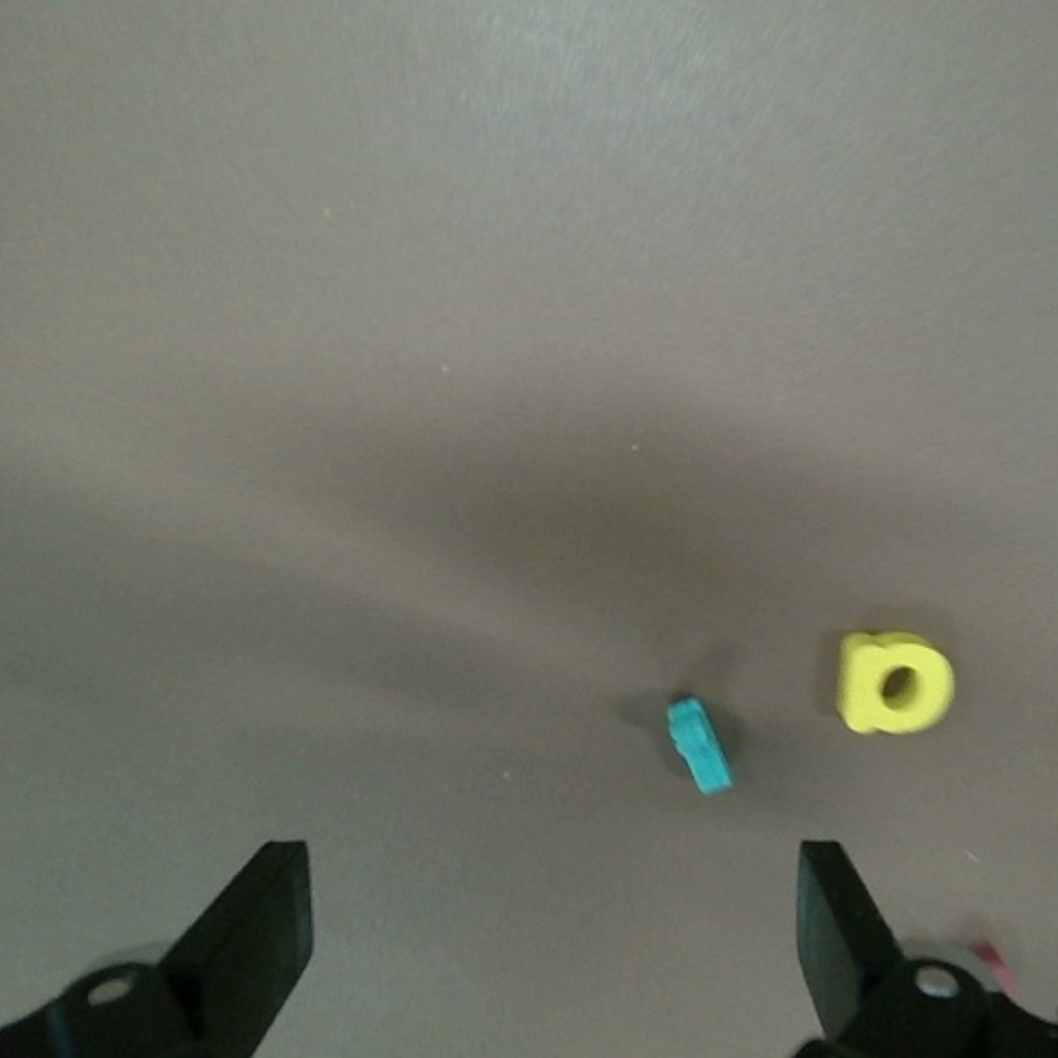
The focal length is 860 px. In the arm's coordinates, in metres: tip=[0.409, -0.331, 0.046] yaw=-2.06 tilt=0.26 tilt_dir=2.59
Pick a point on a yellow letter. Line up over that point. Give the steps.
Yellow letter: at (898, 710)
Going straight down, the gripper lands at: (570, 713)
Gap right in the image ≈ 0.080 m
Gap up in the image ≈ 0.003 m
Image right, in the arm's axes = (cos(yaw), sin(yaw)) = (cos(-2.06), sin(-2.06)) = (-0.470, -0.883)
Image up, in the arm's axes = (-sin(yaw), cos(yaw)) = (0.883, -0.470)
Move = gap right * image right + gap up * image up = 0.080 * (-0.470, -0.883) + 0.003 * (0.883, -0.470) = (-0.035, -0.072) m
Target = tip + move = (0.409, -0.331) + (-0.035, -0.072) = (0.374, -0.403) m
Length of the move = sqrt((-0.035)^2 + (-0.072)^2) = 0.080 m
Lined up already (within 0.02 m)? 0.080 >= 0.02, so no
